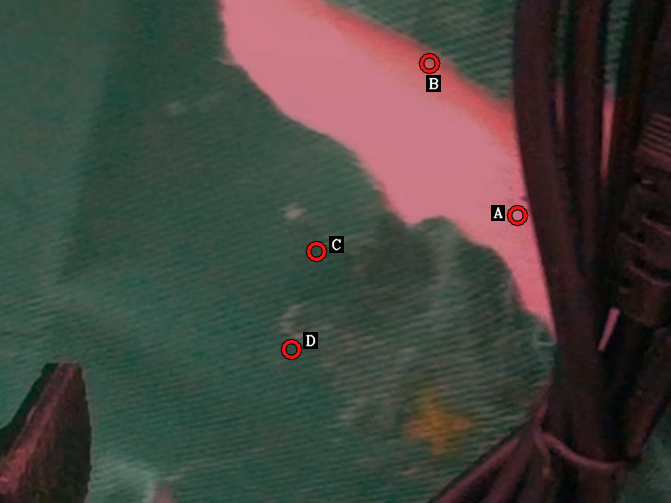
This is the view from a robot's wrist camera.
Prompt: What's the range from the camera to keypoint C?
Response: Roughly 165 mm from the viewpoint.

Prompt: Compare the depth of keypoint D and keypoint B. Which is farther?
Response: I'd go with keypoint D.

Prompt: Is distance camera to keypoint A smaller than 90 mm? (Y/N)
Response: N.

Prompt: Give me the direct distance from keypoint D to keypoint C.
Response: About 21 mm.

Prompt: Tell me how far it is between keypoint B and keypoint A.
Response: About 29 mm apart.

